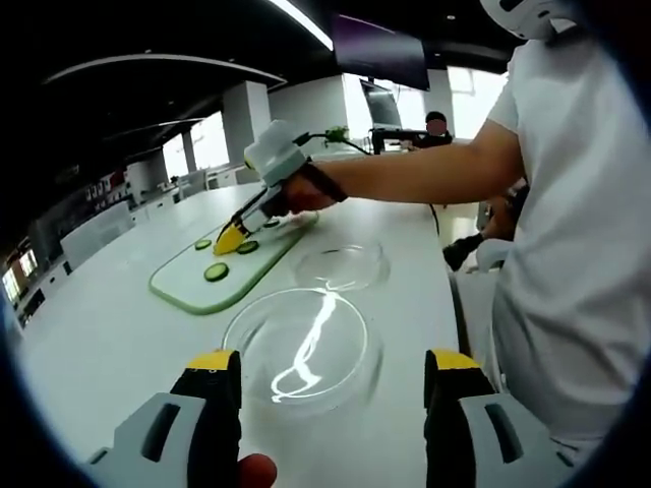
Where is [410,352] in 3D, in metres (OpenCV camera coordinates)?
(0.053, 0.071, 0.126)

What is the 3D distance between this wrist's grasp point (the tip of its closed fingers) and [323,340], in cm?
2.9

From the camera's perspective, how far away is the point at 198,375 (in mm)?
67

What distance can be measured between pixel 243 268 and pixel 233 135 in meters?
4.64

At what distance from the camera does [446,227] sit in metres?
2.09

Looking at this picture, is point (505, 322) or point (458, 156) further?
point (458, 156)

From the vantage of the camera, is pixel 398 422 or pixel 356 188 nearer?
pixel 398 422

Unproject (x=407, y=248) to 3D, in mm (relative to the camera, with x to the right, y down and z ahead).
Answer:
(90, 2, 248)

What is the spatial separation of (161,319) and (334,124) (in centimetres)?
481.5

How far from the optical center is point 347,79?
3607mm

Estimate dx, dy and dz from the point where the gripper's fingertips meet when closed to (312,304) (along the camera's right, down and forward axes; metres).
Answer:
(-0.015, 0.000, 0.059)

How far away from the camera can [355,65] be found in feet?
2.13

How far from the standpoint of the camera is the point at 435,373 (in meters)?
0.08

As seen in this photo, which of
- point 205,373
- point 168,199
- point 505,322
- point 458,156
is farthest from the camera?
point 168,199

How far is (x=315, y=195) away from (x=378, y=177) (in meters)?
0.09

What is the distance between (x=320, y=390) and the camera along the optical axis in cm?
11.0

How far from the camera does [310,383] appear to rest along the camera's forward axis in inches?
4.53

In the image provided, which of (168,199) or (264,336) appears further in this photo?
(168,199)

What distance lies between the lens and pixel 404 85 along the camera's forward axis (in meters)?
0.78

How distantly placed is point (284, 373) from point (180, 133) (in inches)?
283.94

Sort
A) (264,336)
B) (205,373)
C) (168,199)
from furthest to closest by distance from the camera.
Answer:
(168,199)
(264,336)
(205,373)

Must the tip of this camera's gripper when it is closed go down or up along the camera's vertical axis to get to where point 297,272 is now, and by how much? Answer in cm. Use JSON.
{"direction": "up", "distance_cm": 2.2}

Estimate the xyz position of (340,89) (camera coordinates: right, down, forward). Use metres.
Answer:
(0.167, -3.376, 3.736)

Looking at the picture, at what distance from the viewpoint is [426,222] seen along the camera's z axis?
31.1 cm

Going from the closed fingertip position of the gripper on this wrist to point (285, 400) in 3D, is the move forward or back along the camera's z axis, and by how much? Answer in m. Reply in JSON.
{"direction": "back", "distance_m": 0.020}

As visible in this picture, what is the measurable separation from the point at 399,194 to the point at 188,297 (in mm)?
301

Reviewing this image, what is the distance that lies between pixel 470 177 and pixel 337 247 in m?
0.21
